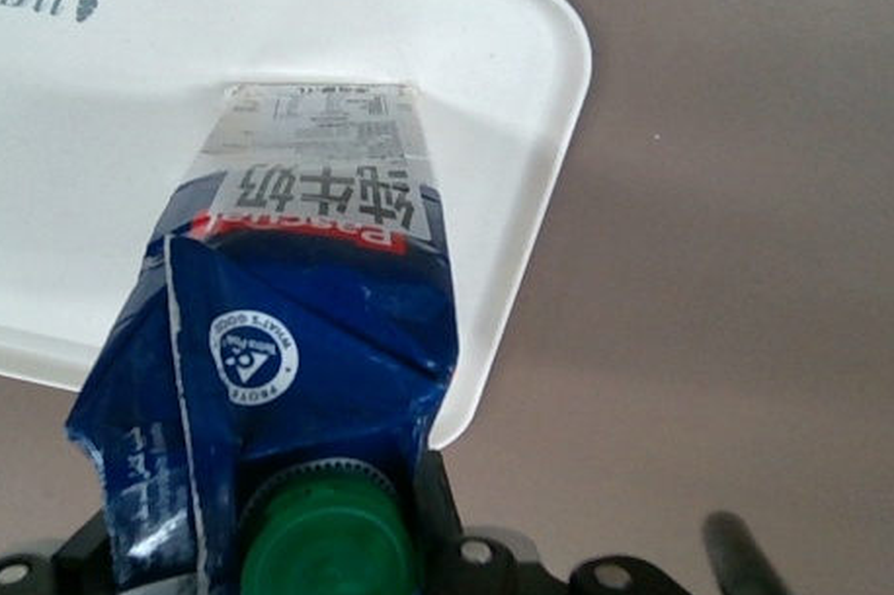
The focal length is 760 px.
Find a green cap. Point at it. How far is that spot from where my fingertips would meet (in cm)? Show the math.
Where the fingertips would meet: at (289, 486), depth ≈ 16.4 cm
Green cap: at (330, 558), depth ≈ 12.1 cm
Ahead = object depth - fingertip depth = 12.1 - 16.4 = -4.3 cm
Right of the fingertips ≈ 1.0 cm
Down from the fingertips ≈ -0.4 cm
Straight-line distance = √(ahead² + right² + down²) = √((-4.3)² + 1.0² + (-0.4)²) = 4.4 cm
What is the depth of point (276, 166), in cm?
19.1
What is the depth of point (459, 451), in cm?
36.2
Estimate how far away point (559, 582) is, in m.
0.114
